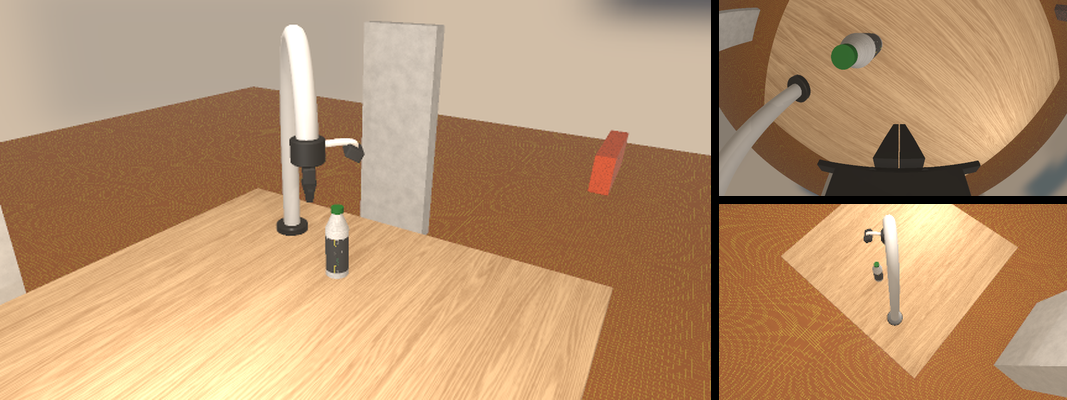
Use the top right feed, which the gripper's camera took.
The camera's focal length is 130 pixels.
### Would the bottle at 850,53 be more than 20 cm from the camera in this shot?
No.

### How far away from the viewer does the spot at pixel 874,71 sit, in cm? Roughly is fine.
33 cm.

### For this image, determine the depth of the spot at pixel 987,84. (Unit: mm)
327 mm.

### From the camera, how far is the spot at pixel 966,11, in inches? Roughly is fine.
10 in.

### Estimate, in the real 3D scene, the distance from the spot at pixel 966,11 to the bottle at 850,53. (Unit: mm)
301 mm.

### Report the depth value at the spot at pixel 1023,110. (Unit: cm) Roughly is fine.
37 cm.

